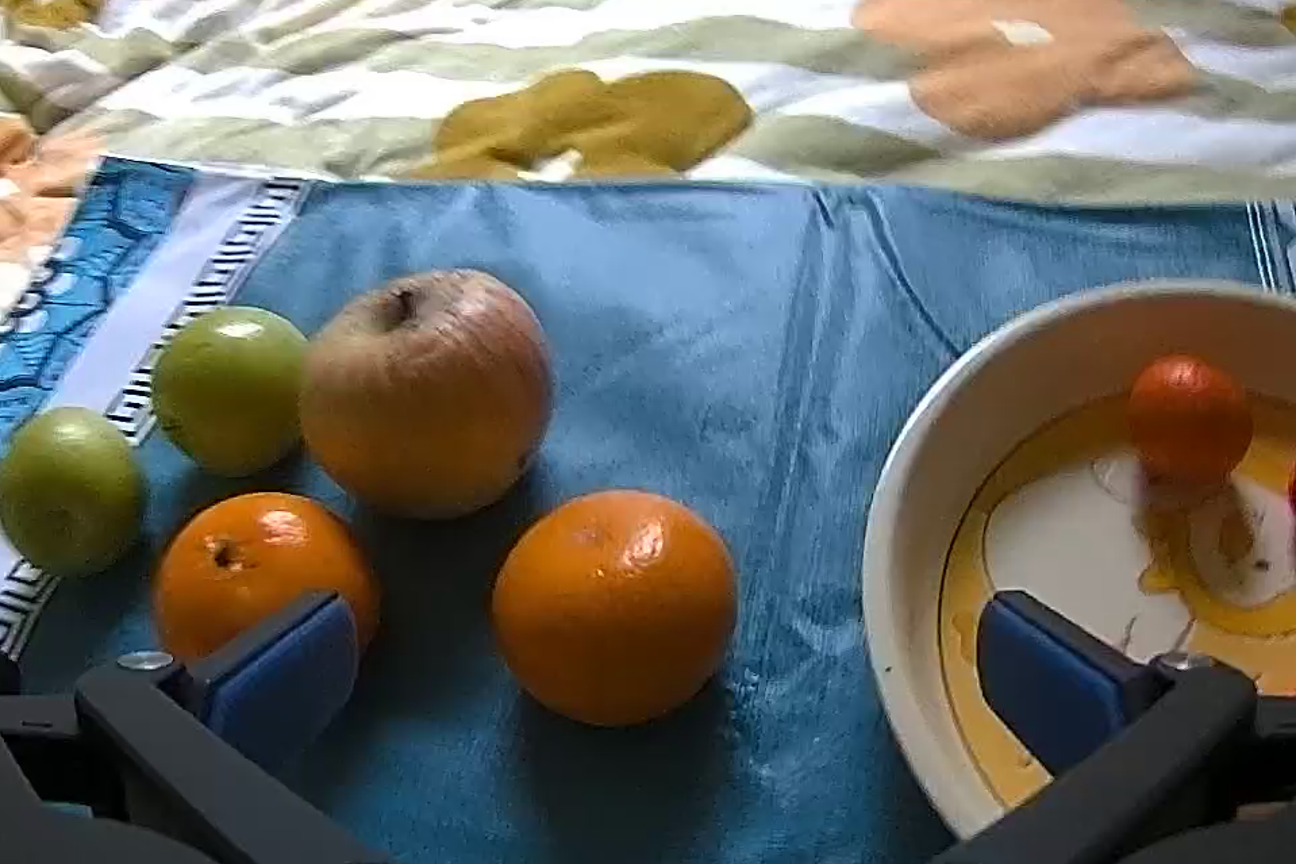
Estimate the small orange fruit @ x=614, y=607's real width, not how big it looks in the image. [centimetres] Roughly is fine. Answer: 6 cm
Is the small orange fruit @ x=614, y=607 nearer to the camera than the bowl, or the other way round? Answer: the small orange fruit
